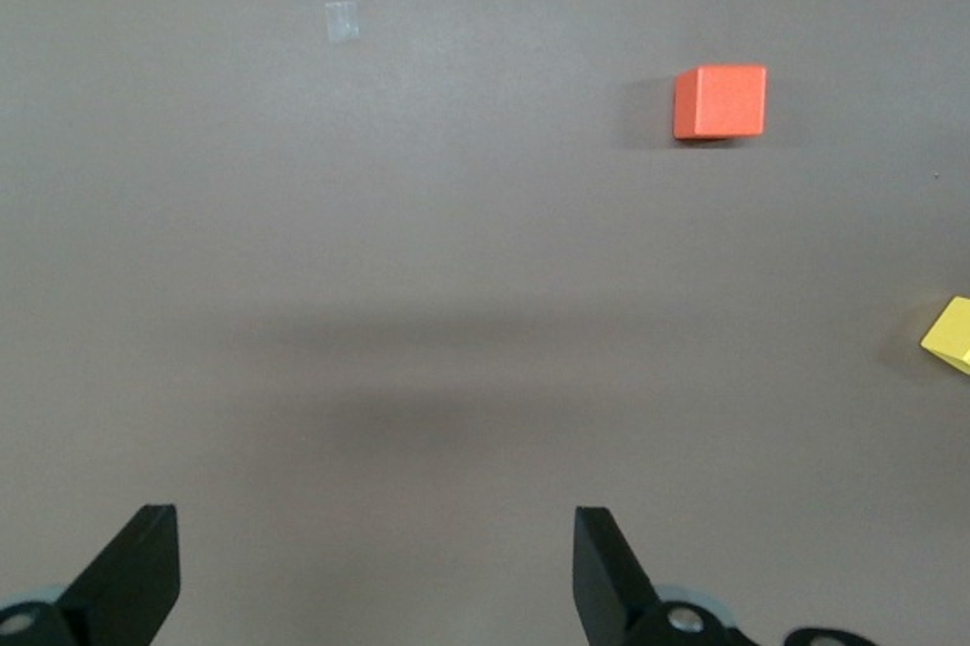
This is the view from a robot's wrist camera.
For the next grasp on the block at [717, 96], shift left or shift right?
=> right
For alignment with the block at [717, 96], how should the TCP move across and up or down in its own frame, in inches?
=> right by 8.7, up by 6.2
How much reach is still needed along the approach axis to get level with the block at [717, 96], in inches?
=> 12.9
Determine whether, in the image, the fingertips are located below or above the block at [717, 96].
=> below
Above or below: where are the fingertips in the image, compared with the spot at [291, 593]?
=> above
